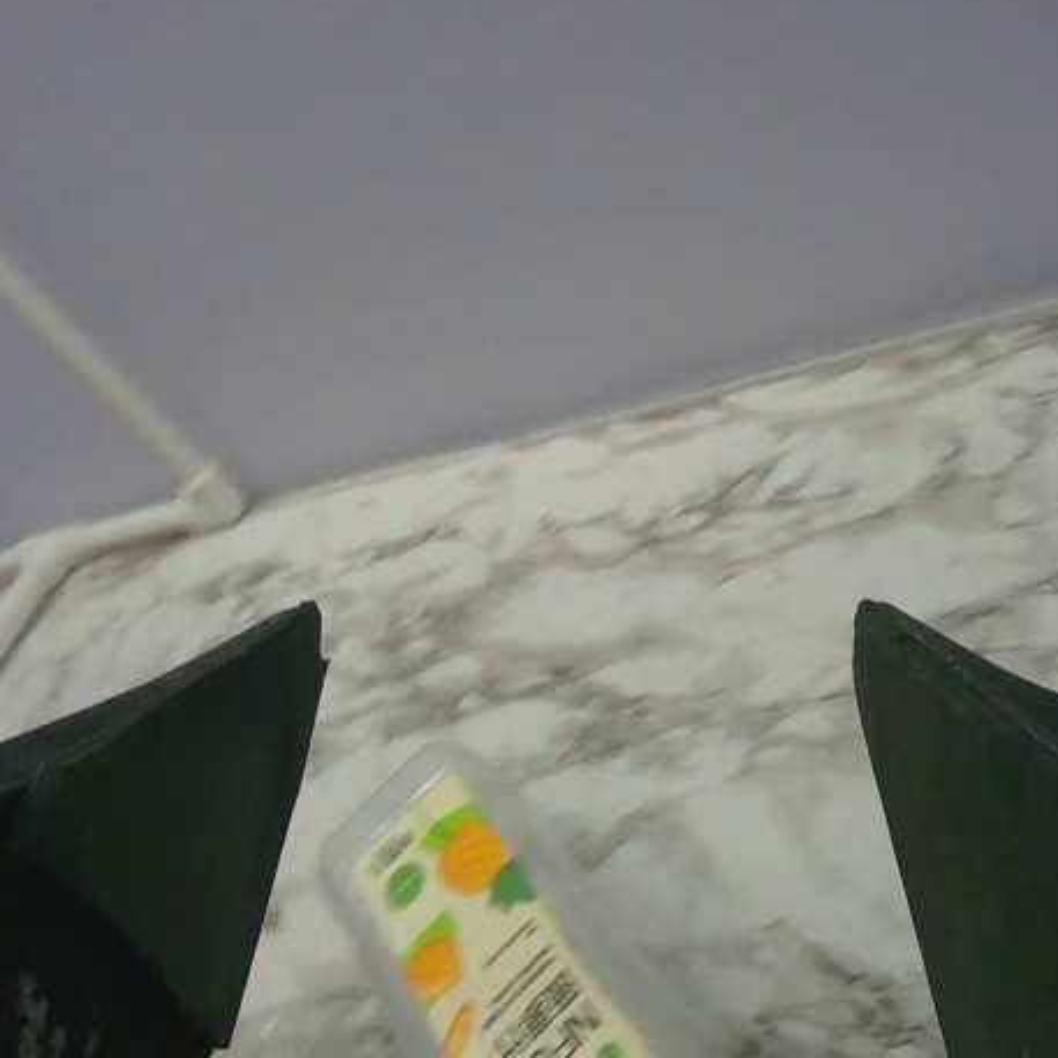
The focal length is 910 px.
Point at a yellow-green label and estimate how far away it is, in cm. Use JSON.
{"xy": [501, 987], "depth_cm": 28.0}
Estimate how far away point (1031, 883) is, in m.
0.083
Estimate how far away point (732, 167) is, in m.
0.503
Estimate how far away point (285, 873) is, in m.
0.457
